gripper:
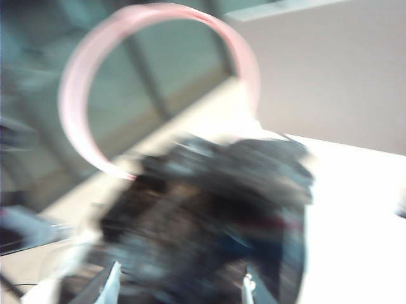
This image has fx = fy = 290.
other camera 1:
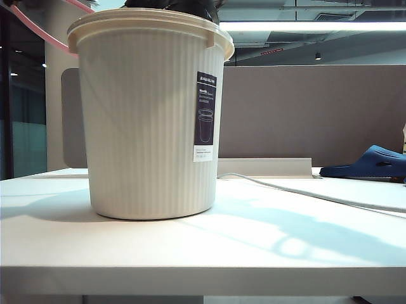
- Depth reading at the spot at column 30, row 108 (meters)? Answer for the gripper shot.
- Approximately 2.37 meters.
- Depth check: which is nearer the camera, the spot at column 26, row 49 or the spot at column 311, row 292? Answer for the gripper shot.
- The spot at column 311, row 292.
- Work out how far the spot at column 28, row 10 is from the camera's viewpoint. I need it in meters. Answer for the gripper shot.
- Approximately 2.28 meters.
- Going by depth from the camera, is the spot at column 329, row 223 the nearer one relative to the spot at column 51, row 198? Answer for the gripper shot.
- Yes.
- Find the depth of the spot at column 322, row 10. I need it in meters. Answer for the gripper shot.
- Approximately 0.51 meters.
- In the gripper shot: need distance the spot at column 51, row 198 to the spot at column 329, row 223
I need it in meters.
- Approximately 2.67 meters.
